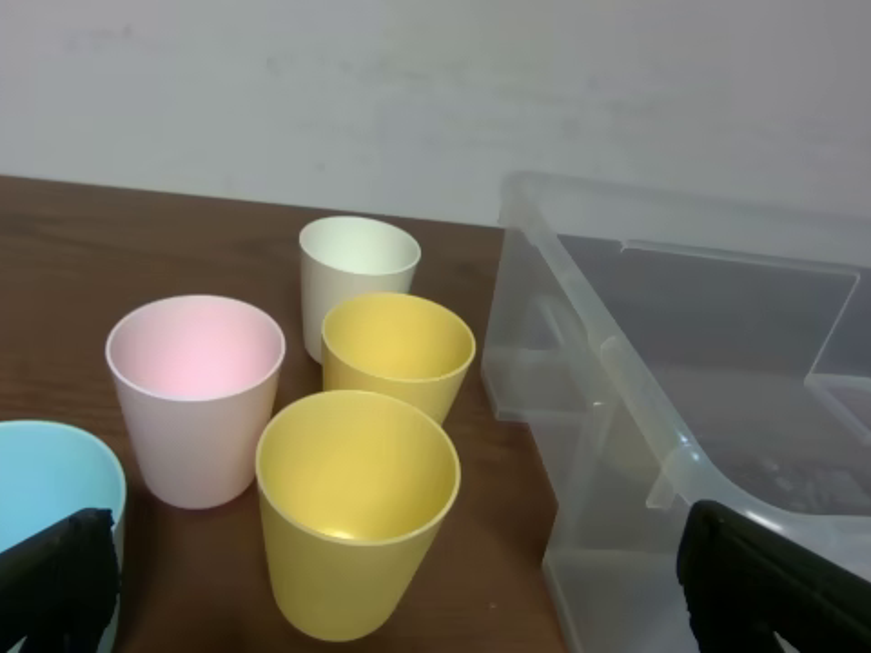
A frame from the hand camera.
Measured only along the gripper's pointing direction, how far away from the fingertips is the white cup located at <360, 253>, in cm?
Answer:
30.1 cm
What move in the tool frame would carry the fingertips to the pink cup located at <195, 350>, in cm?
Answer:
left: 9.6 cm, down: 6.8 cm and forward: 18.8 cm
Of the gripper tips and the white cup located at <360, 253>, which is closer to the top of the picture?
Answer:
the white cup located at <360, 253>
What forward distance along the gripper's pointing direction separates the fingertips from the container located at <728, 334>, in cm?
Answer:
32.5 cm
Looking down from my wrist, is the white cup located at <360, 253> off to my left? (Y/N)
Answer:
Y
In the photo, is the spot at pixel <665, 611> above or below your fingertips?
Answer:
below
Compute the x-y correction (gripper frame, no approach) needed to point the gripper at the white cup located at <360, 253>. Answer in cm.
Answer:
left: 1.8 cm and down: 5.5 cm
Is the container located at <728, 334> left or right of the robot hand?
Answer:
right
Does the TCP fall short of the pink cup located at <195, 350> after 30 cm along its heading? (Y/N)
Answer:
N
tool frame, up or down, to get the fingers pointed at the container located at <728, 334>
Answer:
down
